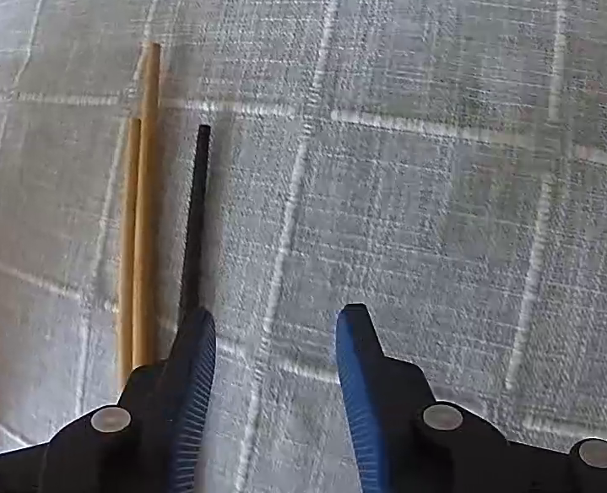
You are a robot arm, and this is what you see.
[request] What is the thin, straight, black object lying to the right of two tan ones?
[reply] A chopstick
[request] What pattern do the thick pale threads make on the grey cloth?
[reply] They form a grid of large squares across the cloth.
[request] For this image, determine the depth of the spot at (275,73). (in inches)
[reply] The spot at (275,73) sits 6.0 inches from the camera.
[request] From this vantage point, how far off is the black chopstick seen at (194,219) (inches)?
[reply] The estimated depth of the black chopstick seen at (194,219) from the camera is 6.2 inches.
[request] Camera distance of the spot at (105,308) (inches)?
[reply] The range from the camera to the spot at (105,308) is 6.8 inches.
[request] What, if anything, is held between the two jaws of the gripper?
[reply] Nothing is held between the jaws; they are open with only cloth visible between them.
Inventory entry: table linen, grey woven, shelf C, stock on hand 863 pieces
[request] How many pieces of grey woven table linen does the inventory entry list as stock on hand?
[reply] The entry lists 863 pieces in stock.
